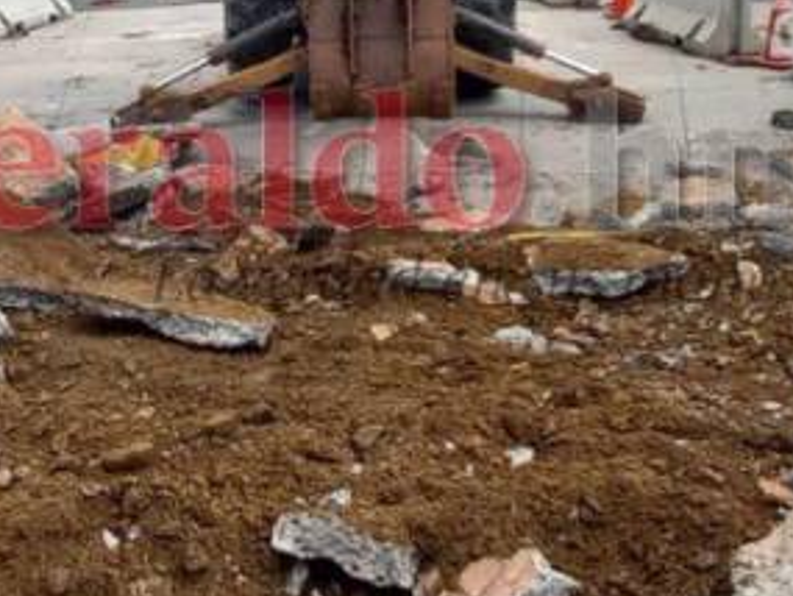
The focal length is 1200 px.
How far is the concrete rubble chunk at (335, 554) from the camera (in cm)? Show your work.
Endpoints: (274, 523), (419, 574)
Real size ≈ 39.1 cm
Size in pixels = sqrt((419 - 274)^2 + (574 - 523)^2) = 154 px
Distance from the camera = focal length * real size / size in pixels = 1200 * 39.1 / 154 = 304.7 cm
